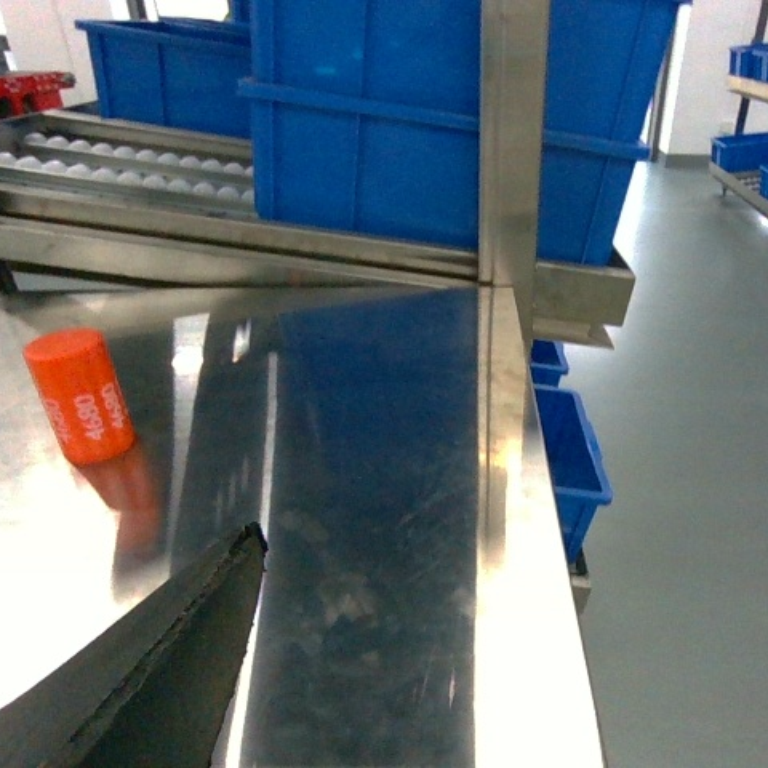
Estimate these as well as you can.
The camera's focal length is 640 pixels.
[INFO] the capacitor end-to-end length: 9.4 centimetres
[INFO] lens-to-capacitor distance: 41.8 centimetres
